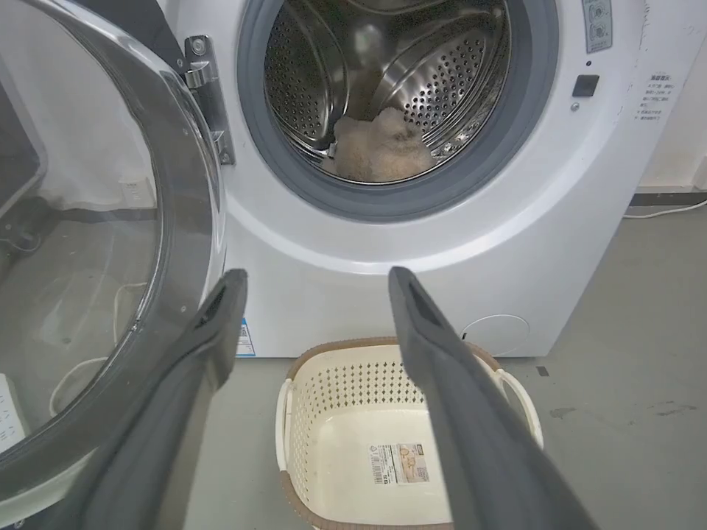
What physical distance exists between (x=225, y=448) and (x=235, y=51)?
56.6cm

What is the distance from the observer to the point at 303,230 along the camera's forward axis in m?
0.50

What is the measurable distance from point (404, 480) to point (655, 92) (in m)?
0.57

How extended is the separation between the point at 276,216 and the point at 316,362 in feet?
0.73

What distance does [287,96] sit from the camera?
73.0cm

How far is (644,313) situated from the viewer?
0.79m

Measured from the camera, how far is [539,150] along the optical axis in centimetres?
44.0

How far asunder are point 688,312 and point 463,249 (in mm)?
629

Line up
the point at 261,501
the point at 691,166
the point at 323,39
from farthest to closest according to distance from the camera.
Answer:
the point at 691,166 → the point at 323,39 → the point at 261,501

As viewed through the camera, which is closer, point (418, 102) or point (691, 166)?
point (418, 102)

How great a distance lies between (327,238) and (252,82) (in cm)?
22.2

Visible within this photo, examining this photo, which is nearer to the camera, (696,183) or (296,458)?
(296,458)

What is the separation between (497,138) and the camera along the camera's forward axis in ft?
1.43

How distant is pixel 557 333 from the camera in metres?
0.63

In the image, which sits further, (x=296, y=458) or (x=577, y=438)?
(x=577, y=438)

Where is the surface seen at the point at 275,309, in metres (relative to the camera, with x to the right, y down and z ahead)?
(-0.127, 0.073, 0.577)

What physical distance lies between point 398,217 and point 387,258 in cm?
6.7

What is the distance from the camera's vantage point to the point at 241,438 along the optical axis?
22.79 inches

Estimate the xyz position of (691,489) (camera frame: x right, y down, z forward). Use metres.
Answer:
(0.486, 0.324, 0.528)

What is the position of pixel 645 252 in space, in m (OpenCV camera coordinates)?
(0.738, -0.031, 0.944)

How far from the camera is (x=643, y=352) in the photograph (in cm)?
71.6

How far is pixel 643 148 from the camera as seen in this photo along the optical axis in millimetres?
419

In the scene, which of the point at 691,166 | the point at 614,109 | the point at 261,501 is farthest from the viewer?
the point at 691,166
